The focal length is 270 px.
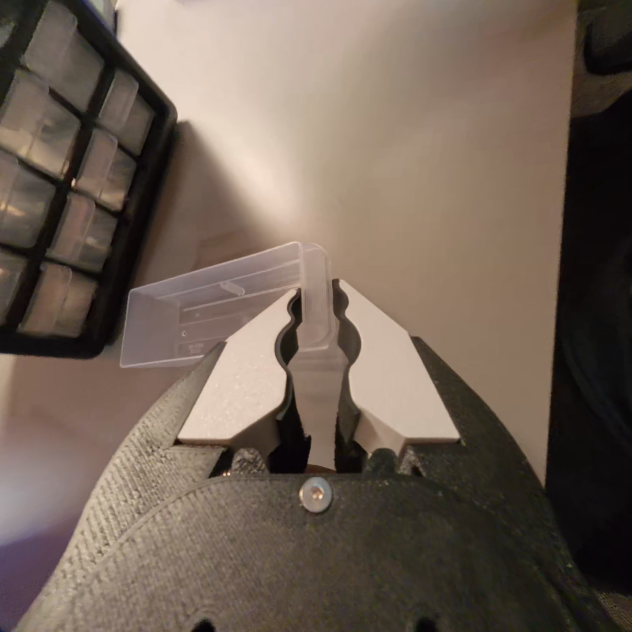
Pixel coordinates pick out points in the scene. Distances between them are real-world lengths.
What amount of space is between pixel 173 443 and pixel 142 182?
0.281m

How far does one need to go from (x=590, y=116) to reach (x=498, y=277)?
0.690 feet

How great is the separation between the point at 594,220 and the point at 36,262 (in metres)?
0.434

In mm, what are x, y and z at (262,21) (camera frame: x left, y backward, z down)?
(56, -275, -306)

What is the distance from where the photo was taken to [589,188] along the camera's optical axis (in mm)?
217

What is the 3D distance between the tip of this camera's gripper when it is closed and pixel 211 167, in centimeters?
19.0

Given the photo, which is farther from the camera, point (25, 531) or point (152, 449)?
point (25, 531)

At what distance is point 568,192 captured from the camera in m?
0.218

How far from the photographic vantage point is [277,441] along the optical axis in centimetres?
7.7

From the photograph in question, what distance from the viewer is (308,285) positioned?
5.31 inches

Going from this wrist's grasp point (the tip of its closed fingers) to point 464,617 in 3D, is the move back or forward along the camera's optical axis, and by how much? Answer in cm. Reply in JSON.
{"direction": "back", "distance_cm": 11.5}

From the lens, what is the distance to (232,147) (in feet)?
0.818

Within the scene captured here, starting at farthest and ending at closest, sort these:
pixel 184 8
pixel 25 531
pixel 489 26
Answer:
pixel 184 8, pixel 25 531, pixel 489 26

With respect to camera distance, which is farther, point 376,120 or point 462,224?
point 376,120

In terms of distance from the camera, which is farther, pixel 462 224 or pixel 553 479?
pixel 553 479

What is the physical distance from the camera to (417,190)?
0.176m

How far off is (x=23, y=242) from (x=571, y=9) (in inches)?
15.67

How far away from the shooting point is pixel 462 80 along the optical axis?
0.182 m

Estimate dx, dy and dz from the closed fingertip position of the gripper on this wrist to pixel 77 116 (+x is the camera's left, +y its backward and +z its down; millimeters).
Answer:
(191, -60, -143)

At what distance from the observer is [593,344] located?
20.0cm

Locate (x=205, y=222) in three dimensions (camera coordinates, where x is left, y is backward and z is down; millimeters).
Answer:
(100, -240, -85)

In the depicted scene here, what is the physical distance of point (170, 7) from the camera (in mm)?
351

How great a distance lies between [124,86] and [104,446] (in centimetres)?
31.1

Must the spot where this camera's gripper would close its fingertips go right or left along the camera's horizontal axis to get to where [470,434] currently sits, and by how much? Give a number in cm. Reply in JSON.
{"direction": "right", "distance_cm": 3.7}

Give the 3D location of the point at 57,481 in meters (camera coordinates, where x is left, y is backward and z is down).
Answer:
(0.225, -0.230, 0.143)

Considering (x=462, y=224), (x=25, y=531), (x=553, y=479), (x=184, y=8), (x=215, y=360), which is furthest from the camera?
(x=184, y=8)

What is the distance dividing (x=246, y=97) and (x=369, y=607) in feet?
1.129
